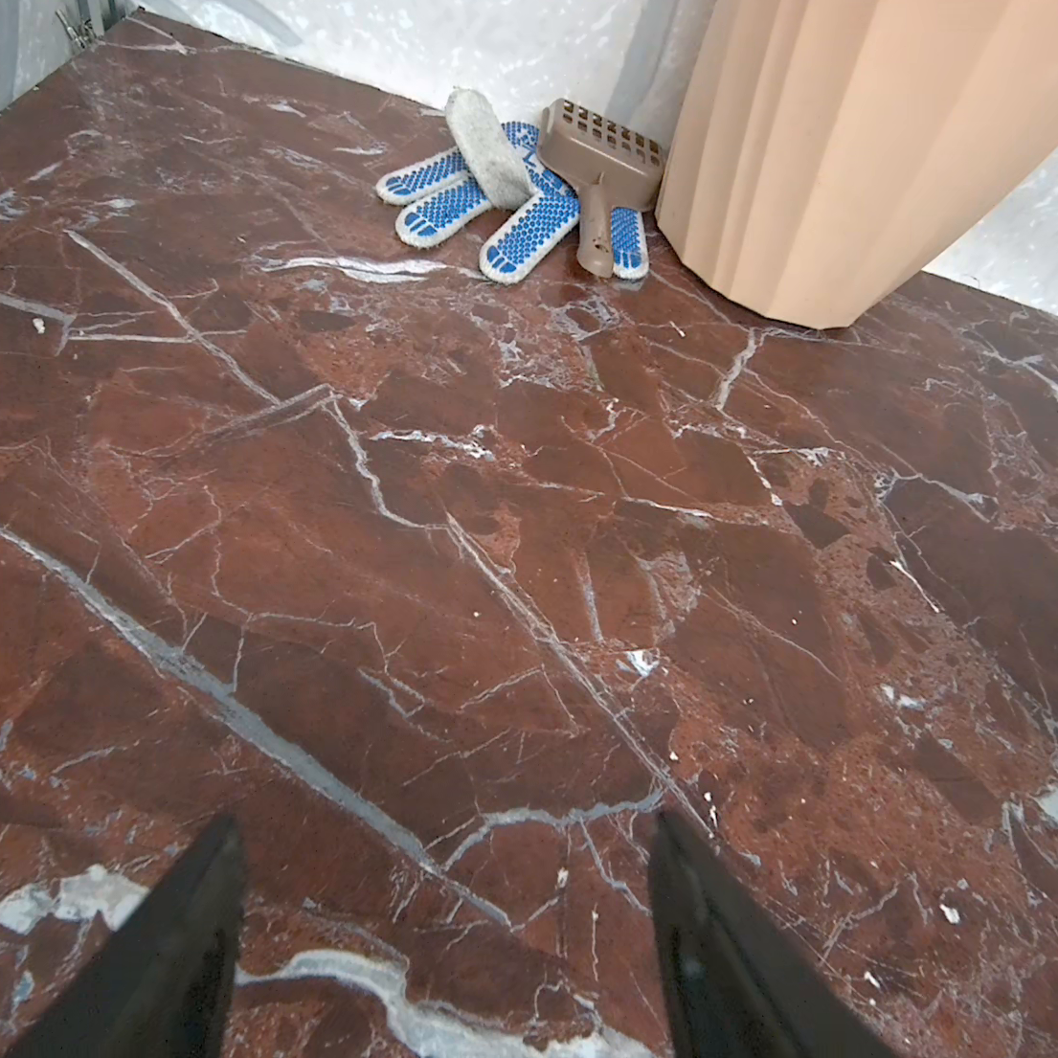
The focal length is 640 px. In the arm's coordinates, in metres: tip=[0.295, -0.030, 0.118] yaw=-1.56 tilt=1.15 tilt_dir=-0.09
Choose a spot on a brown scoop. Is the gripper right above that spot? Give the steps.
Brown scoop: at (596, 155)
Where the gripper would land: (349, 939)
Error right in the picture ≈ 0.121 m
Error up in the picture ≈ 0.391 m
Picture right, in the arm's axes = (cos(yaw), sin(yaw)) = (cos(-1.56), sin(-1.56)) = (0.011, -1.000)
Picture up, in the arm's axes = (-sin(yaw), cos(yaw)) = (1.000, 0.011)
Move = error right · picture right + error up · picture up = 0.121 · (0.011, -1.000) + 0.391 · (1.000, 0.011) = (0.392, -0.117) m
Target = tip + move = (0.295, -0.030) + (0.392, -0.117) = (0.687, -0.147) m
Length of the move = √(0.392² + (-0.117)²) = 0.409 m
Lined up (within 0.02 m)? 0.409 ≥ 0.02, so no
